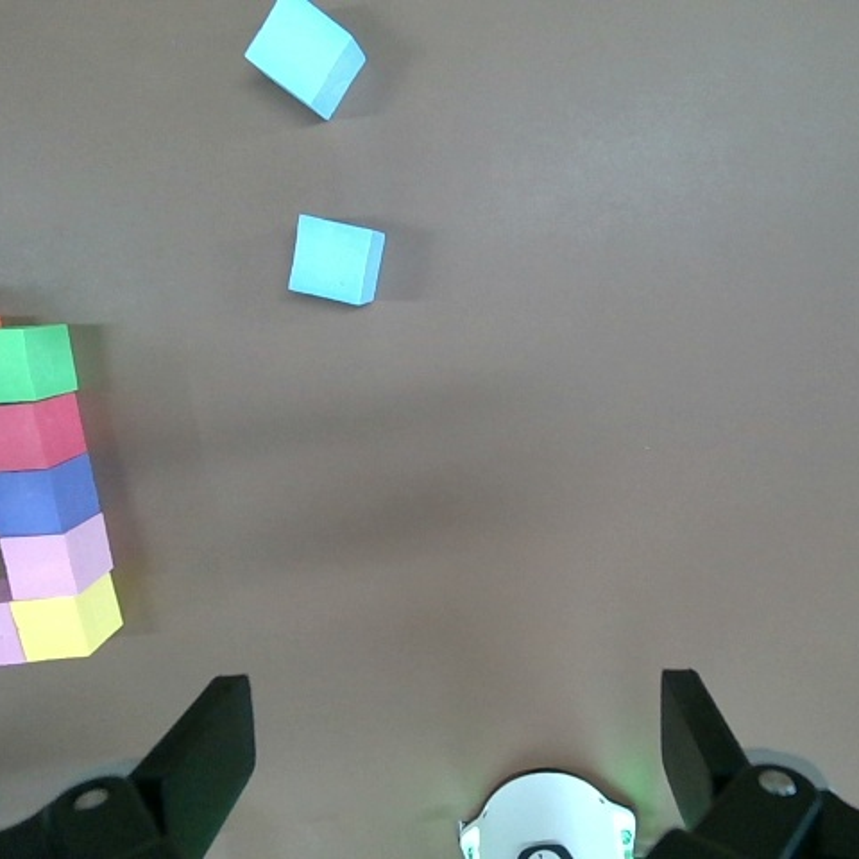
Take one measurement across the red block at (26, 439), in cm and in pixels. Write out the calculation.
Real size ≈ 5.8 cm
Endpoints: (22, 403), (31, 469)
Apparent size = sqrt((31 - 22)^2 + (469 - 403)^2) = 67 px
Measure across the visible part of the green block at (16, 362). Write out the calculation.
Real size ≈ 6.2 cm
Endpoints: (14, 329), (20, 402)
Apparent size = sqrt((20 - 14)^2 + (402 - 329)^2) = 73 px
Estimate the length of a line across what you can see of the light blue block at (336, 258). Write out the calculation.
Real size ≈ 6.0 cm
Endpoints: (328, 297), (344, 223)
Apparent size = sqrt((344 - 328)^2 + (297 - 223)^2) = 76 px
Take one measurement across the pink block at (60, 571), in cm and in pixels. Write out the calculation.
Real size ≈ 5.6 cm
Endpoints: (52, 535), (66, 594)
Apparent size = sqrt((66 - 52)^2 + (594 - 535)^2) = 61 px
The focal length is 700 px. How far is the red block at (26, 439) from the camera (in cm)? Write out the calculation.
Depth = focal length * real size / apparent size = 700 * 5.8 / 67 = 60.6 cm
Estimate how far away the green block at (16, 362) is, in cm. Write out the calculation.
Depth = focal length * real size / apparent size = 700 * 6.2 / 73 = 59.5 cm
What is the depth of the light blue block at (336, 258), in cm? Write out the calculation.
Depth = focal length * real size / apparent size = 700 * 6.0 / 76 = 55.3 cm
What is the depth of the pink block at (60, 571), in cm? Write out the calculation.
Depth = focal length * real size / apparent size = 700 * 5.6 / 61 = 64.3 cm
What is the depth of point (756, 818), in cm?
9.6
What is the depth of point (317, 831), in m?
0.754
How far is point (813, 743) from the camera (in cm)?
72.4
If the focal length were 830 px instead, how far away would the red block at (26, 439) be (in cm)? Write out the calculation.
Depth = focal length * real size / apparent size = 830 * 5.8 / 67 = 71.9 cm
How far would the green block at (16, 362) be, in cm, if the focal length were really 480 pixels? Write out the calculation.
Depth = focal length * real size / apparent size = 480 * 6.2 / 73 = 40.8 cm
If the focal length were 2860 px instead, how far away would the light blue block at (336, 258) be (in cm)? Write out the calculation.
Depth = focal length * real size / apparent size = 2860 * 6.0 / 76 = 225.8 cm
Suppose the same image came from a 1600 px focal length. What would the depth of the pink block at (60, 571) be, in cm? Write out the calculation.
Depth = focal length * real size / apparent size = 1600 * 5.6 / 61 = 146.9 cm
